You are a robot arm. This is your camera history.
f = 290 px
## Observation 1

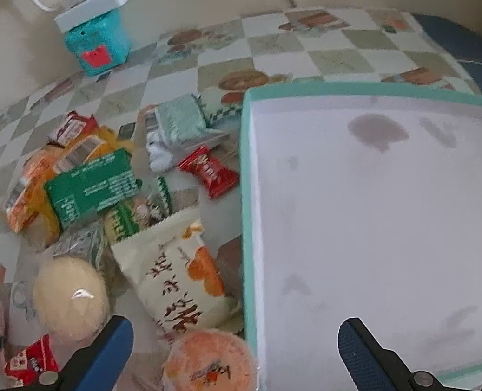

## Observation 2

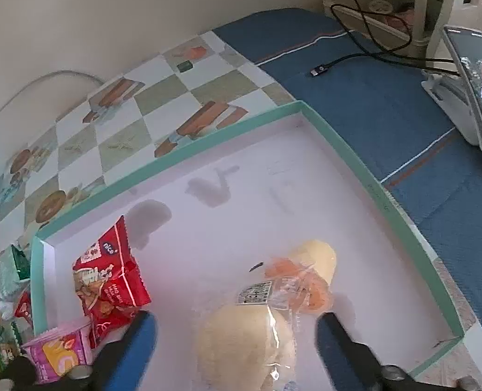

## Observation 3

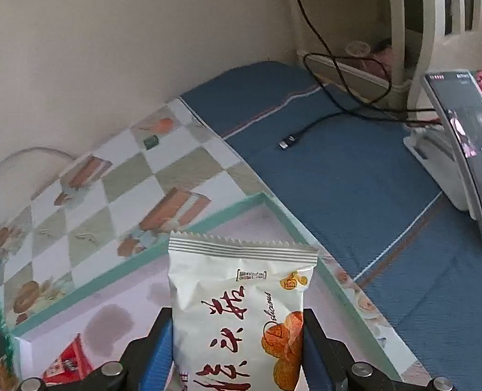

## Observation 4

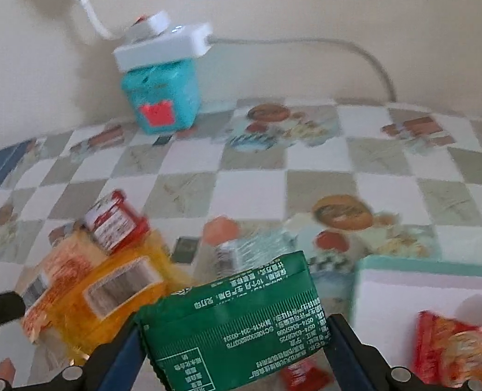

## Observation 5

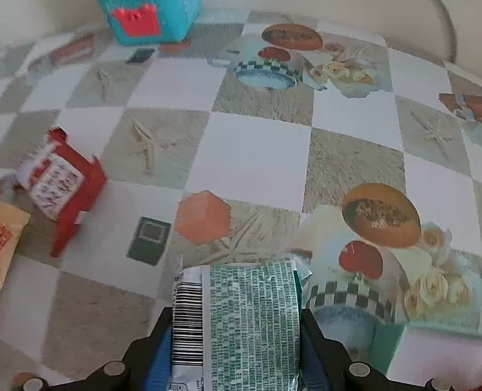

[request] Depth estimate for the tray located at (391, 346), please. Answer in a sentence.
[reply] That's 3.8 inches.
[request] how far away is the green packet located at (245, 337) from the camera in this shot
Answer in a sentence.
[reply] The camera is 3.7 inches from the green packet located at (245, 337).
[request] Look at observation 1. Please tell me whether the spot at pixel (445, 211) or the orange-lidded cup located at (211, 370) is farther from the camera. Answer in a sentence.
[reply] I'd go with the spot at pixel (445, 211).
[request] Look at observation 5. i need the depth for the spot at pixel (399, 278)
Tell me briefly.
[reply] Roughly 5.4 inches.
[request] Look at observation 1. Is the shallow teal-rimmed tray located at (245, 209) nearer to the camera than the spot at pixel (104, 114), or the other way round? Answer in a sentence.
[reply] The shallow teal-rimmed tray located at (245, 209) is nearer.
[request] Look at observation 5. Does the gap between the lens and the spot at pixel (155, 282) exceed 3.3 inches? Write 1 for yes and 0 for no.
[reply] 1
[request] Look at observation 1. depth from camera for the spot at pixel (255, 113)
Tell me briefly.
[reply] Depth: 9.8 inches.
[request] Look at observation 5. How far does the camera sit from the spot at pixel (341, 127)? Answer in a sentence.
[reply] I'd estimate 7.1 inches.
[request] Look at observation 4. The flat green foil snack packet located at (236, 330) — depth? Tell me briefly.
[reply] Approximately 3.7 inches.
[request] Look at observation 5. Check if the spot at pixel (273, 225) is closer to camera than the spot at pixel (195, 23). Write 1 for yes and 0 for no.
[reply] 1
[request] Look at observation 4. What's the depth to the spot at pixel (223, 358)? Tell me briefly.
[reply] Around 3.6 inches.
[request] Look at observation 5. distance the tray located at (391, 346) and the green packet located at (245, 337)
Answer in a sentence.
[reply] It comes to 2.5 inches.
